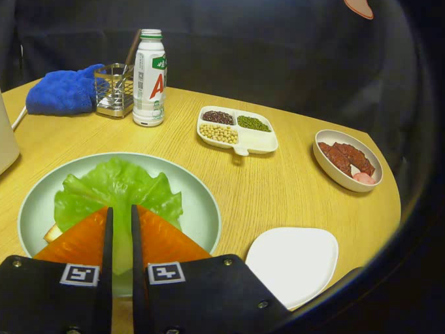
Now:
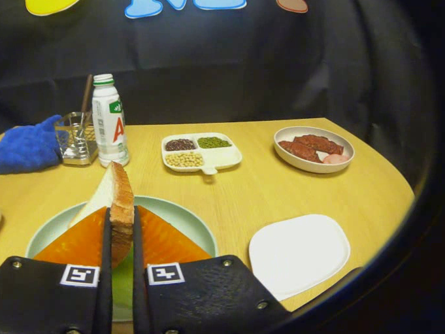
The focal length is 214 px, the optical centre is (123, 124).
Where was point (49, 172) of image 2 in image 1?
[80, 118]
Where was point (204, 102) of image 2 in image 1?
[254, 81]
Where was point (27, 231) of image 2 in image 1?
[41, 172]
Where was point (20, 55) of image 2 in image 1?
[75, 6]
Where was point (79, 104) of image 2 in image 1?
[124, 57]
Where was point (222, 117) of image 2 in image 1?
[268, 101]
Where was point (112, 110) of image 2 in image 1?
[155, 65]
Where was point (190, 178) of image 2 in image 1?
[219, 154]
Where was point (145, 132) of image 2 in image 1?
[186, 97]
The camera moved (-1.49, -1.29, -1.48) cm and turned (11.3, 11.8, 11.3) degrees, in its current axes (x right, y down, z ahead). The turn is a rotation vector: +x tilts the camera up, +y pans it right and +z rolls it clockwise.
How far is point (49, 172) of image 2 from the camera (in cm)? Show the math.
Match in image 1: (80, 118)
Lens distortion: too large to triangulate
Estimated depth ≈ 41.5 cm
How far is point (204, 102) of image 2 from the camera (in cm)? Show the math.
Match in image 1: (254, 81)
Lens distortion: too large to triangulate
Estimated depth ≈ 59.7 cm
